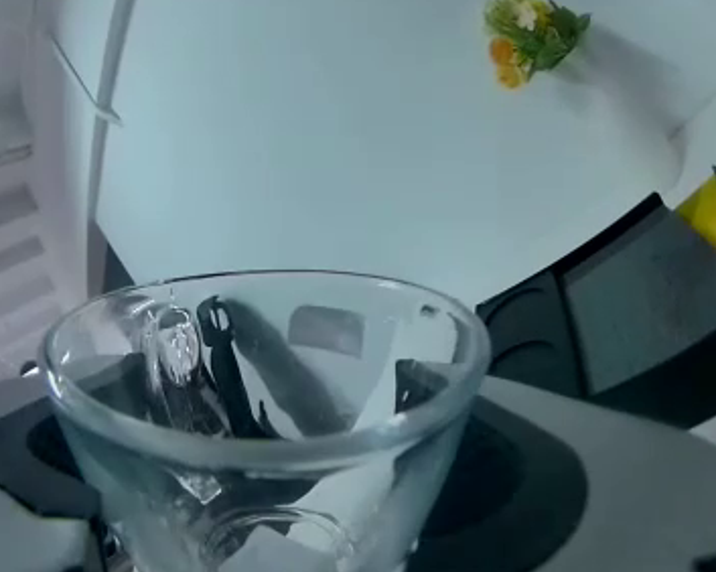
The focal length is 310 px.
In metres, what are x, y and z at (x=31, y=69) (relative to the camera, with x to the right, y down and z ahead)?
(-2.123, -1.339, 0.930)

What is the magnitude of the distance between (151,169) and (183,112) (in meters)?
0.374

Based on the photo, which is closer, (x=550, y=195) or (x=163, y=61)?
(x=550, y=195)

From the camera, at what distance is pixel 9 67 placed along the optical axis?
863 millimetres

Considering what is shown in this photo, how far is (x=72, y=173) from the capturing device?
127.0 cm

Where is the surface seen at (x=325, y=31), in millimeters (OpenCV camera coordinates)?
(-38, -513, 490)

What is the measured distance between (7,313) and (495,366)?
6.608 m

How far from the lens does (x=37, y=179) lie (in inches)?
71.21

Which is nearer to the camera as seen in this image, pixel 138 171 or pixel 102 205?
pixel 138 171

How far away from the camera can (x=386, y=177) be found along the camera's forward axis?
0.638m

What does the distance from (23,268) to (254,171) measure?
5.310 metres

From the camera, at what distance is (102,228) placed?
5.070 ft

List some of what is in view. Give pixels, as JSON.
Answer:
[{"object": "clear glass cup", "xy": [258, 491]}]

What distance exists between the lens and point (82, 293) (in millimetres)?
2631

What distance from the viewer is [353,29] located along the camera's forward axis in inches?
18.63

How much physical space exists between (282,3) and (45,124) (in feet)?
6.938

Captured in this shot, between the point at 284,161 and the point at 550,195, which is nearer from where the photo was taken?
the point at 550,195

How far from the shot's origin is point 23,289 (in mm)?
3275
